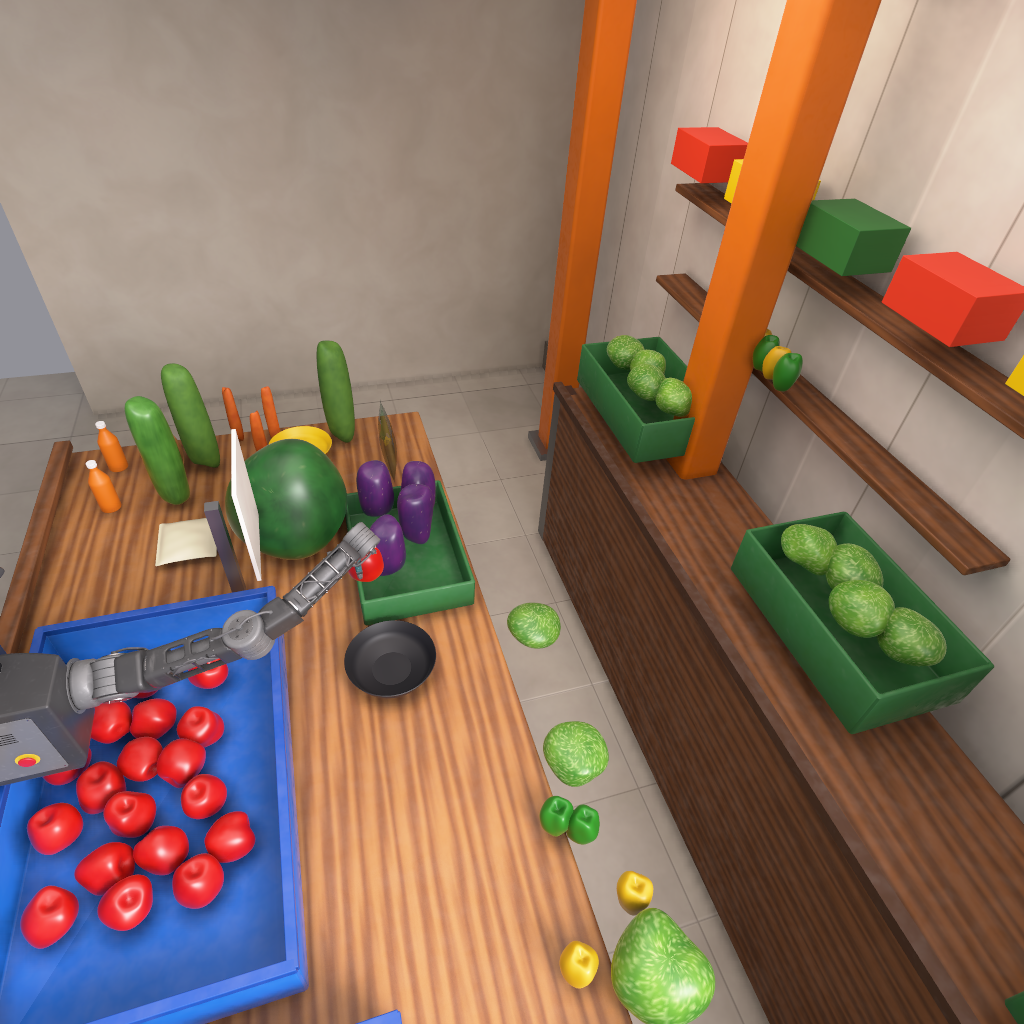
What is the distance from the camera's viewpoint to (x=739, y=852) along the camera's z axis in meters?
2.166

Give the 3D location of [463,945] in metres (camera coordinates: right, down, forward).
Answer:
(-0.114, 1.018, 1.562)

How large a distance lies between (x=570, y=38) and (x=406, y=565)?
3.181 m

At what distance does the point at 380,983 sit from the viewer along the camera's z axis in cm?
149.8

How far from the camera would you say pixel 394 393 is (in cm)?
471.5

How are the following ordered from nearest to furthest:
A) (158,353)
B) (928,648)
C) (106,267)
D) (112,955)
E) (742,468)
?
1. (112,955)
2. (928,648)
3. (742,468)
4. (106,267)
5. (158,353)

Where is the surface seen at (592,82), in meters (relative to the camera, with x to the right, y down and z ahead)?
(0.351, -1.871, 2.897)

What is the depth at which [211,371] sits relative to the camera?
435.9 centimetres

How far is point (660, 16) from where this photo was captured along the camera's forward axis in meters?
3.004

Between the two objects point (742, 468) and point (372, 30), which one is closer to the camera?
point (742, 468)

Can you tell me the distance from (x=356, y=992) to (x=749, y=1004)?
4.746 feet

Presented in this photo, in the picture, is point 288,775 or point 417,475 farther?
point 417,475

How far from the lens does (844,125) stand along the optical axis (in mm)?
2133

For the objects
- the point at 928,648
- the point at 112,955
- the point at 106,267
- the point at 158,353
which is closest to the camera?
the point at 112,955

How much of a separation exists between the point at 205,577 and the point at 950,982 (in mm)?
2338

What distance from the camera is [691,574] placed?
2302 mm

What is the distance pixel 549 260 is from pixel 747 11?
7.099 ft

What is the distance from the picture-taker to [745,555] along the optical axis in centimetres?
209.7

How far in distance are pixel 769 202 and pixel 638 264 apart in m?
1.644

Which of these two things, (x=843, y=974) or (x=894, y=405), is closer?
(x=843, y=974)

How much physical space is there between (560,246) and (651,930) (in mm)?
3093

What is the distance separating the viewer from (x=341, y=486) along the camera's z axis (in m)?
2.340

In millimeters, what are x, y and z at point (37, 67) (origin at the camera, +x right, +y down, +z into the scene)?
(-2231, -2090, 3126)
